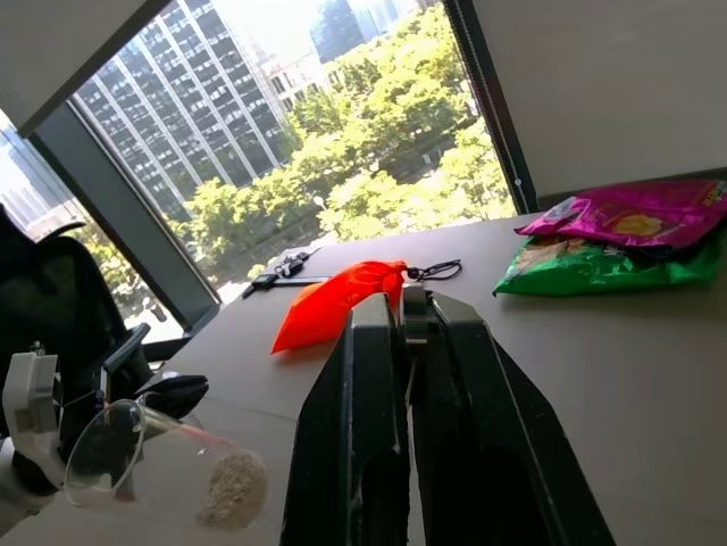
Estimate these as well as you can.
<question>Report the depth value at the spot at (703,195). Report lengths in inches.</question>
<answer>17.6 in or so.</answer>
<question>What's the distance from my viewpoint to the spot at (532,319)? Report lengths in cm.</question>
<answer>Looks like 46.0 cm.</answer>
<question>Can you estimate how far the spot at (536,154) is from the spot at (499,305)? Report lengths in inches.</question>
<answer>roughly 15.4 in</answer>
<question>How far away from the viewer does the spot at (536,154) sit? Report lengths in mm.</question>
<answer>About 770 mm.</answer>
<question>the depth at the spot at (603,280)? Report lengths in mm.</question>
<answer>429 mm, roughly.</answer>
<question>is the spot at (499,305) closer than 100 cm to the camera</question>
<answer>yes</answer>
